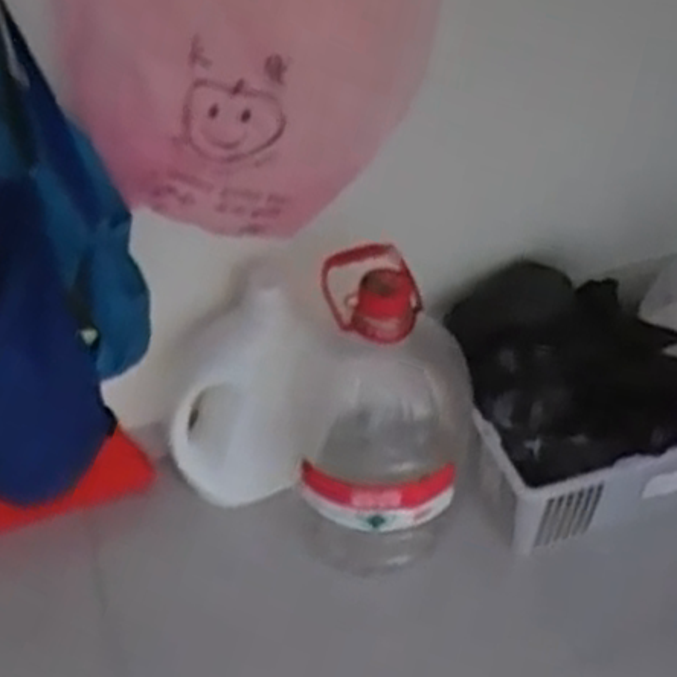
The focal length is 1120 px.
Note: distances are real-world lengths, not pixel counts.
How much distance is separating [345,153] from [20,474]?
1.730 feet

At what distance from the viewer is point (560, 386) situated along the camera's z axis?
1.448 meters

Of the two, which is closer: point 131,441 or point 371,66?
point 371,66

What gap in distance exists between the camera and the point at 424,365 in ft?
4.526

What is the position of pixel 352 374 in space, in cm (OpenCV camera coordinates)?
(1.8, 4.4, 140.3)

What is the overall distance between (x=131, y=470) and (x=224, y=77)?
2.021 feet

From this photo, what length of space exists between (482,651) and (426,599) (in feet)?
0.340

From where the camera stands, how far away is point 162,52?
1102 millimetres

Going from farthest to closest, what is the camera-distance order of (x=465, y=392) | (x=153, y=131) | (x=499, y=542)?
(x=499, y=542)
(x=465, y=392)
(x=153, y=131)

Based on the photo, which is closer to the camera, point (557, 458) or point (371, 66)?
point (371, 66)

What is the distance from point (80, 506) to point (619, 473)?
72.6 centimetres

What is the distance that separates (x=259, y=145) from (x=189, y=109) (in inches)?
3.58

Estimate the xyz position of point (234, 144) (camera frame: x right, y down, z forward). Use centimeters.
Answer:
(-11.0, -20.6, 117.4)

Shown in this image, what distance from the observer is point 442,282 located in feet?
5.629

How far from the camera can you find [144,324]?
1.195 meters

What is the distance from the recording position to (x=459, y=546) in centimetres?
159.5

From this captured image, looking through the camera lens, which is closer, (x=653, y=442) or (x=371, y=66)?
(x=371, y=66)

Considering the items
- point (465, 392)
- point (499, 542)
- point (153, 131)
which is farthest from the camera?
point (499, 542)

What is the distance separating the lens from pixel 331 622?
152.6 cm

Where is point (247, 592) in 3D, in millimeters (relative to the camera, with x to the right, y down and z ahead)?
(-124, 346, 1539)

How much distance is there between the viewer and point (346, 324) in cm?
131.0

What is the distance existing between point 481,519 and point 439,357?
27.3cm

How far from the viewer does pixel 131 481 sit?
1.533 metres
